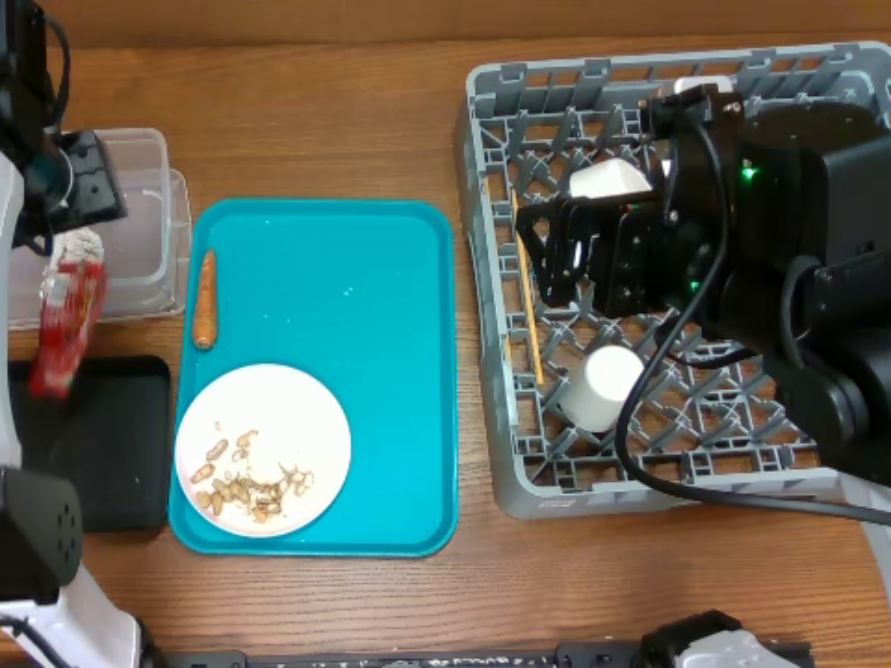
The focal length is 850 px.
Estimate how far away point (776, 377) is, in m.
0.392
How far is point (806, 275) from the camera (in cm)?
37.4
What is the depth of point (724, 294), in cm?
43.6
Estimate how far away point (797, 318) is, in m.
0.387
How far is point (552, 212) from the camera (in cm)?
49.1
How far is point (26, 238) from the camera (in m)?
0.693
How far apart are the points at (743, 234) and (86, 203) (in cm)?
46.9
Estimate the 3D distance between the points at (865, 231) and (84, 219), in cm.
52.6
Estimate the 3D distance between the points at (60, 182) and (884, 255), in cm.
51.1
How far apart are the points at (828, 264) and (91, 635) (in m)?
0.518
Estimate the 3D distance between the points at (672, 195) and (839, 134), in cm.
20.2
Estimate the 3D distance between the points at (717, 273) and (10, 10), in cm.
46.5
